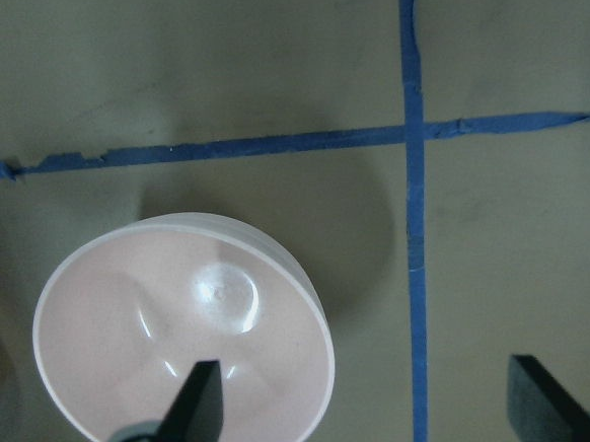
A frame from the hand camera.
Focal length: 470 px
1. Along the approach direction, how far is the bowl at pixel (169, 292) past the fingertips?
approximately 0.124 m
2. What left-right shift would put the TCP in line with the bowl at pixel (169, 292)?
left 0.107 m
